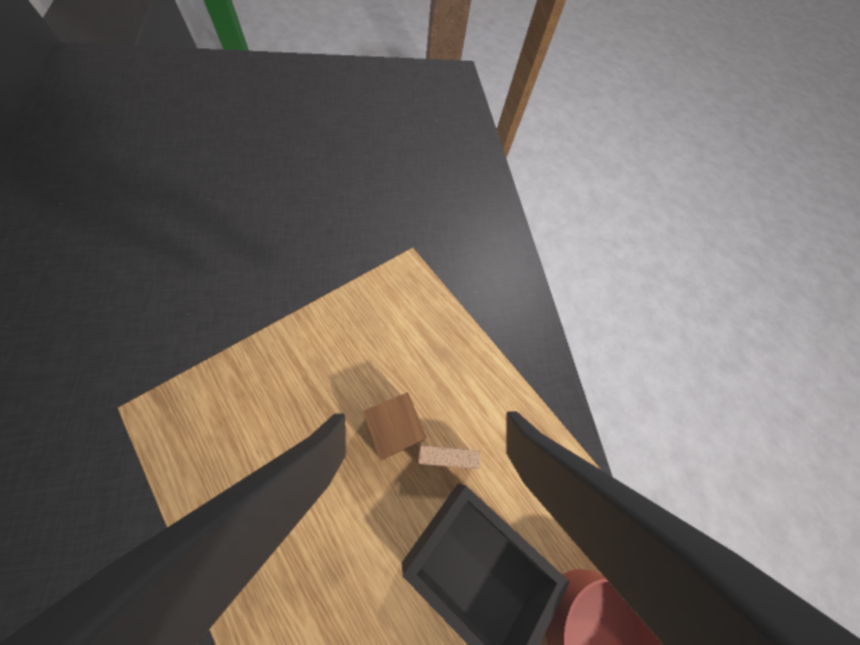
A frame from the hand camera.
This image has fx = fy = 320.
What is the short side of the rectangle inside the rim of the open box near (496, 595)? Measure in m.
0.069
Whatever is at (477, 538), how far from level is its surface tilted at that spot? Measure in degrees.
0
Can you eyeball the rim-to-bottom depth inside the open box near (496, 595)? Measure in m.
0.032
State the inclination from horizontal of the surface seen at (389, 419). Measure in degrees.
0
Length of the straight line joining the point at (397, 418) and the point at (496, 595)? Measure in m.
0.177
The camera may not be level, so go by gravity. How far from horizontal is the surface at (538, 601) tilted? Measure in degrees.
90
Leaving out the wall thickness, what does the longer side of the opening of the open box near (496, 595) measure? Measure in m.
0.095
